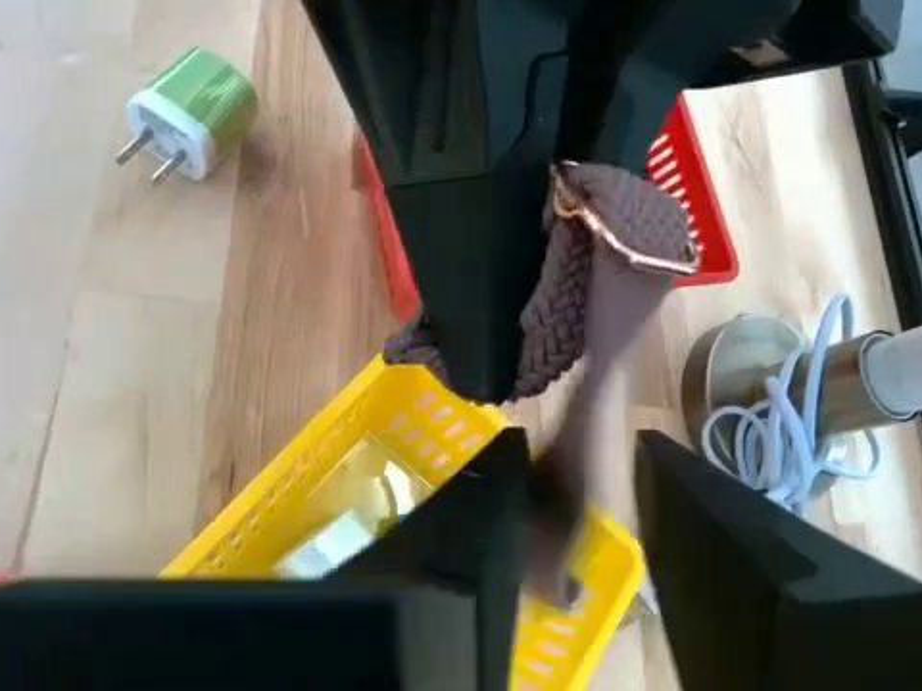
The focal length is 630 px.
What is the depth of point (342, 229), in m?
0.26
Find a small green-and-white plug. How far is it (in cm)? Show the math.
Location: (191, 114)
Edge pixels: (151, 154), (236, 70)
Size in the image = √((236 - 151)² + (154 - 70)²) = 120 px
Physical size ≈ 4.3 cm
Distance = focal length × physical size / size in the image = 630 × 4.3 / 120 = 22.6 cm
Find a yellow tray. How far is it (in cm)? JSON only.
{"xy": [396, 405], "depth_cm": 21.8}
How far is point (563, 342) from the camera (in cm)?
9.3
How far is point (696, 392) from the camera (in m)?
0.30
